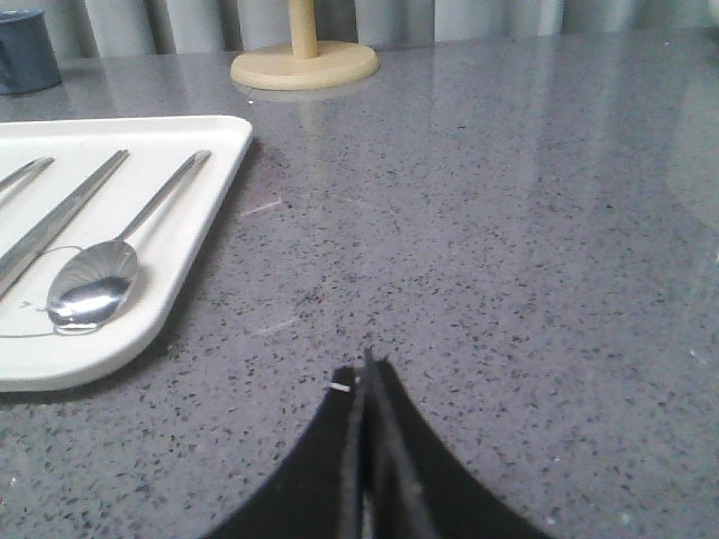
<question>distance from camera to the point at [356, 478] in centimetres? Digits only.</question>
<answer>7</answer>
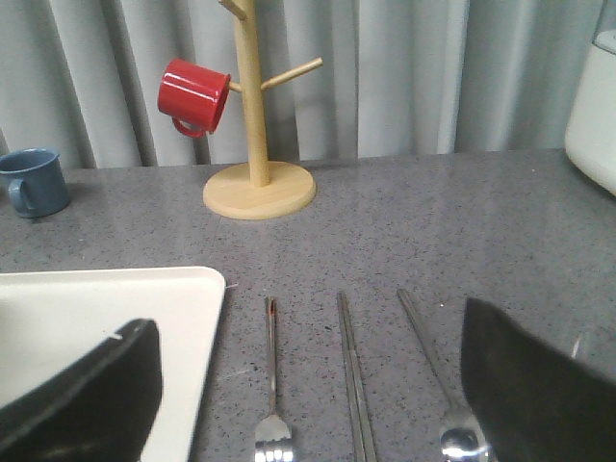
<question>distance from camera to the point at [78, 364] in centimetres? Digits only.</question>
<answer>9</answer>
